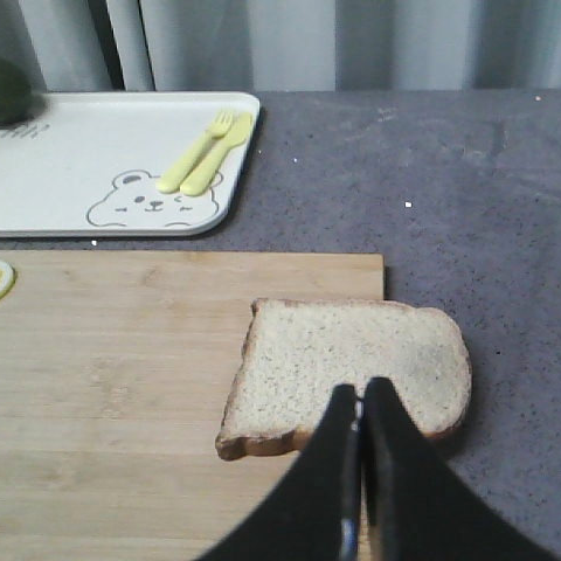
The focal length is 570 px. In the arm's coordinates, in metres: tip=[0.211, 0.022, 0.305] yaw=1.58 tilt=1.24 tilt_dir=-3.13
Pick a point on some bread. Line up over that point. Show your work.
Bread: pixel (305, 347)
Going straight down, the gripper lands: below the picture
Error right in the picture: about -0.043 m
Error up in the picture: about 0.170 m
Picture right, in the arm's axes = (cos(yaw), sin(yaw)) = (cos(1.58), sin(1.58)) = (-0.009, 1.000)
Picture up, in the arm's axes = (-sin(yaw), cos(yaw)) = (-1.000, -0.009)
Move = error right * picture right + error up * picture up = -0.043 * (-0.009, 1.000) + 0.170 * (-1.000, -0.009) = (-0.170, -0.045) m
New position = tip + move = (0.211, 0.022) + (-0.170, -0.045) = (0.041, -0.023) m
Length of the move = sqrt((-0.170)^2 + (-0.045)^2) = 0.176 m
Lined up already (within 0.02 m)? 0.176 >= 0.02, so no
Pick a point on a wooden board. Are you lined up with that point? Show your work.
Wooden board: pixel (116, 345)
Going straight down, the gripper lands: below the picture
Error right in the picture: about -0.169 m
Error up in the picture: about 0.191 m
Picture right, in the arm's axes = (cos(yaw), sin(yaw)) = (cos(1.58), sin(1.58)) = (-0.009, 1.000)
Picture up, in the arm's axes = (-sin(yaw), cos(yaw)) = (-1.000, -0.009)
Move = error right * picture right + error up * picture up = -0.169 * (-0.009, 1.000) + 0.191 * (-1.000, -0.009) = (-0.189, -0.171) m
New position = tip + move = (0.211, 0.022) + (-0.189, -0.171) = (0.022, -0.149) m
Length of the move = sqrt((-0.189)^2 + (-0.171)^2) = 0.255 m
Lined up (within 0.02 m)? 0.255 >= 0.02, so no
